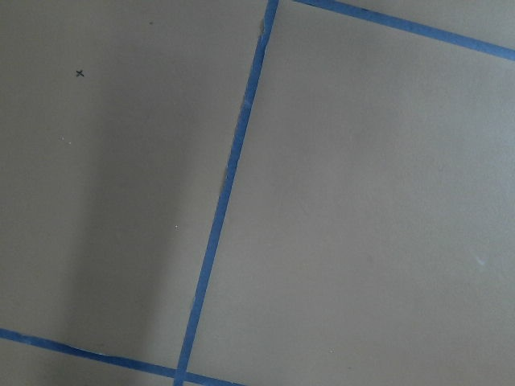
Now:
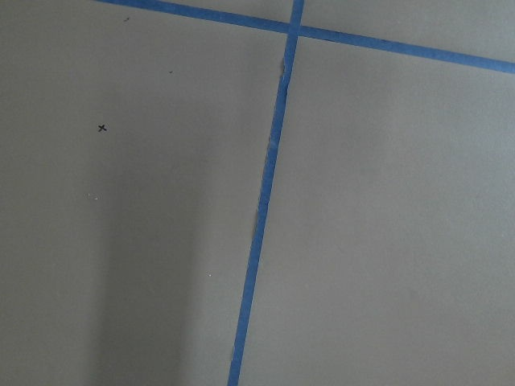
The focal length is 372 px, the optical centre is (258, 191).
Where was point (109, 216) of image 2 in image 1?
[82, 161]
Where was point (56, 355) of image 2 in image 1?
[22, 291]
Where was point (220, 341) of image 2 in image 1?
[181, 290]
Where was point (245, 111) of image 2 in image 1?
[222, 68]
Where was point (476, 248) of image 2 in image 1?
[435, 220]
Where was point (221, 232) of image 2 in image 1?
[190, 186]
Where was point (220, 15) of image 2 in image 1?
out of view
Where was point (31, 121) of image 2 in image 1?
[10, 61]
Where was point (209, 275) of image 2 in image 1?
[176, 226]
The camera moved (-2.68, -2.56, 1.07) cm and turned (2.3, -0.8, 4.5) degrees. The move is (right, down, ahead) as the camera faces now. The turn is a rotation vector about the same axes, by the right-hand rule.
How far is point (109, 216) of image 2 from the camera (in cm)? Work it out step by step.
Same point in image 1: (82, 161)
Lens distortion: small
With the camera's turn undone = (82, 161) rotated by (-2.3, 0.8, -4.5) degrees = (87, 190)
Parallax in y = 190 - 216 = -26 px
Pixels from centre = 190 - 191 = -1 px
Depth = (focal length * move down - pixels from centre * move ahead) / parallax = (372 * (-2.56) - (-1) * 1.07) / (-26) = (-952.32 - (-1.07)) / (-26) = -951.25 / (-26) = 36.6 cm
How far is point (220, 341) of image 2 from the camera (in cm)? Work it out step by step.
Same point in image 1: (181, 290)
Lens distortion: small
With the camera's turn undone = (181, 290) rotated by (-2.3, 0.8, -4.5) degrees = (194, 311)
Parallax in y = 311 - 341 = -30 px
Pixels from centre = 311 - 191 = 120 px
Depth = (focal length * move down - pixels from centre * move ahead) / parallax = (372 * (-2.56) - 120 * 1.07) / (-30) = (-952.32 - 128.4) / (-30) = -1080.72 / (-30) = 36.0 cm
